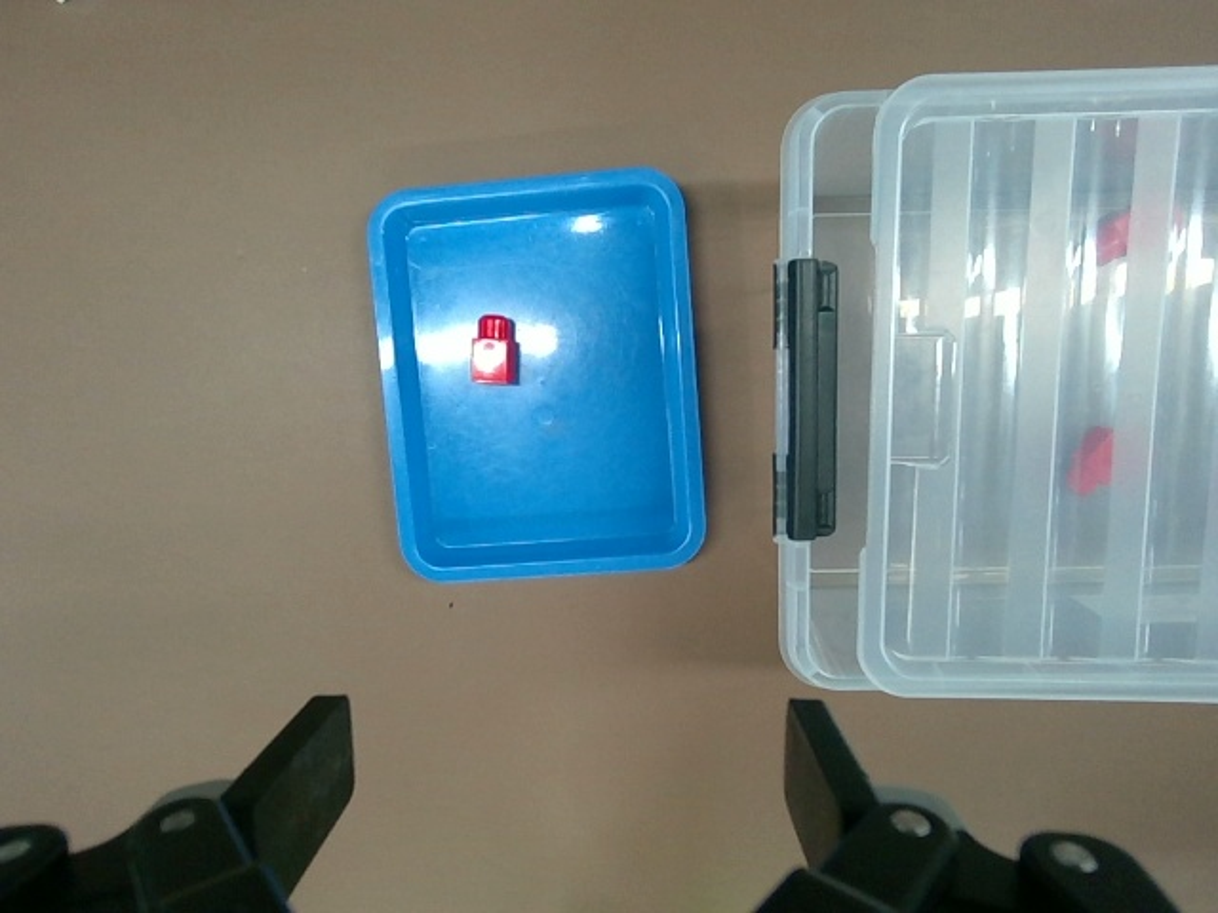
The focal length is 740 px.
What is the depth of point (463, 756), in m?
0.680
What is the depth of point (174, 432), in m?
0.659
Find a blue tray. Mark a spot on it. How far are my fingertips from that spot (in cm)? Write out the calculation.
Where the fingertips would meet: pixel (568, 743), depth ≈ 16.4 cm
Blue tray: pixel (564, 470), depth ≈ 65.0 cm
Forward = object depth - fingertip depth = 65.0 - 16.4 = 48.6 cm
Right of the fingertips ≈ -3.4 cm
Down from the fingertips ≈ -5.7 cm
Straight-line distance = √(forward² + right² + down²) = √(48.6² + (-3.4)² + (-5.7)²) = 49.1 cm
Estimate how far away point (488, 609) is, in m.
0.664
